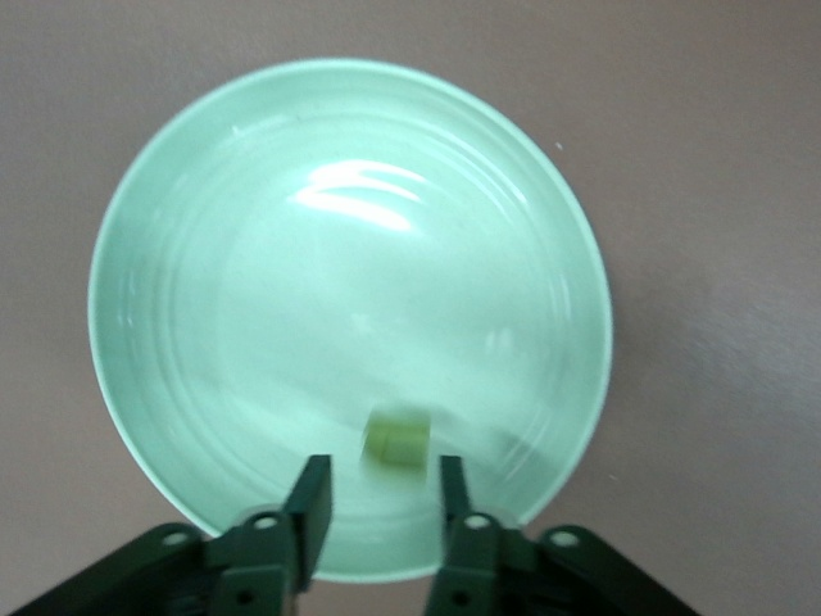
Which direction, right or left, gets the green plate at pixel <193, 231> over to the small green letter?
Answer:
Right
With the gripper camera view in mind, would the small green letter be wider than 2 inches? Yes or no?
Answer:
No
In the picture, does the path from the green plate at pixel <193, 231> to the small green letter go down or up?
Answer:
Down
